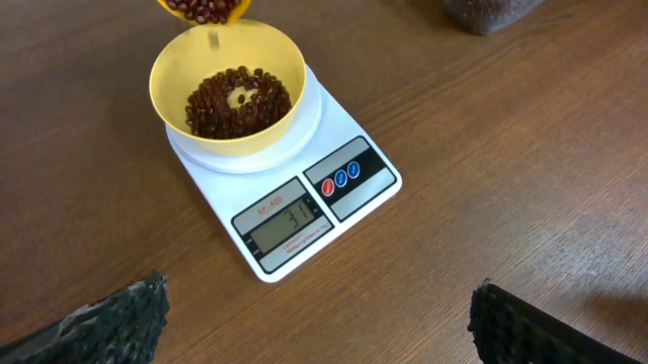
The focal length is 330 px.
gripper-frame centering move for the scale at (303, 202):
0.7 inches to the left, 2.7 inches down
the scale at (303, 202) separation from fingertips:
7.5 inches
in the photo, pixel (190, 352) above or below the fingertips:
below
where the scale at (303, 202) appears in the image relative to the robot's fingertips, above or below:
above
